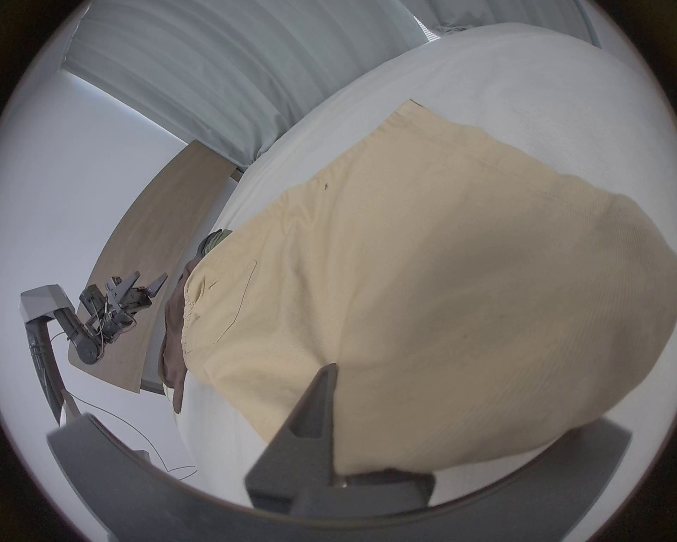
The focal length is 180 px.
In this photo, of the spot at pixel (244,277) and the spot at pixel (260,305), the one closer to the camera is the spot at pixel (260,305).
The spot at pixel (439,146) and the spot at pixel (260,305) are 23.8 centimeters apart.
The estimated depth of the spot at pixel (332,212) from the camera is 18.2 centimeters.
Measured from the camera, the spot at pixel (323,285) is 15.3 centimeters away.
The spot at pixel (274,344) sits 14.0 centimeters from the camera.
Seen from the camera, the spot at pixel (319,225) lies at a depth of 19.0 centimeters.
